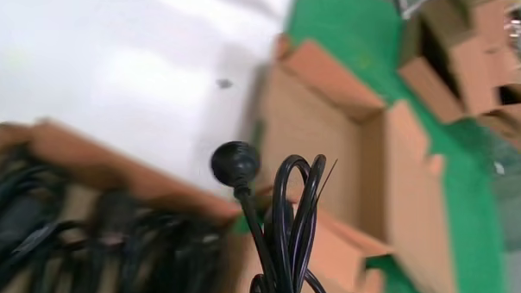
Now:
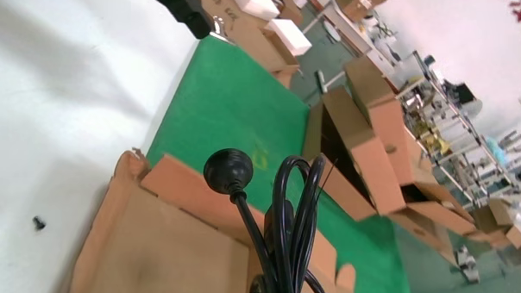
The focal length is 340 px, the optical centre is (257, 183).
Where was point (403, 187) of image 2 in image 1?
[496, 89]
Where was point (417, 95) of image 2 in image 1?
[515, 21]
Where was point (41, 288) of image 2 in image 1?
[234, 125]
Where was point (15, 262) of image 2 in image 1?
[217, 106]
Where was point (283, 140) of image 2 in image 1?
[381, 46]
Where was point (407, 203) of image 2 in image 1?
[499, 105]
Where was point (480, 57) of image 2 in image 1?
out of view
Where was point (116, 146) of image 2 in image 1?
[261, 38]
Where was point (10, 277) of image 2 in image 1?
[217, 115]
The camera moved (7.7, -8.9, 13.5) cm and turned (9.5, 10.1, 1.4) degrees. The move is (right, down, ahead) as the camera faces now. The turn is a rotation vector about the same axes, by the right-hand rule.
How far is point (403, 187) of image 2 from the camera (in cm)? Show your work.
Match in image 1: (496, 89)
Lens distortion: small
With the camera's turn undone = (496, 89) rotated by (-9.5, -10.1, -1.4) degrees = (409, 149)
Shift in y = 149 − 187 = -38 px
Pixels from centre = 149 − 183 = -34 px
Depth = (focal length × move down − pixels from centre × move ahead) ÷ shift = (340 × (-8.9) − (-34) × 13.5) ÷ (-38) = (-3026 − (-459)) ÷ (-38) = -2567 ÷ (-38) = 67.6 cm
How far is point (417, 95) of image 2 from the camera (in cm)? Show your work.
Match in image 1: (515, 21)
Lens distortion: small
With the camera's turn undone = (515, 21) rotated by (-9.5, -10.1, -1.4) degrees = (417, 94)
Shift in y = 94 − 95 = -1 px, too small to triangulate
Estimated depth ≈ 475.6 cm
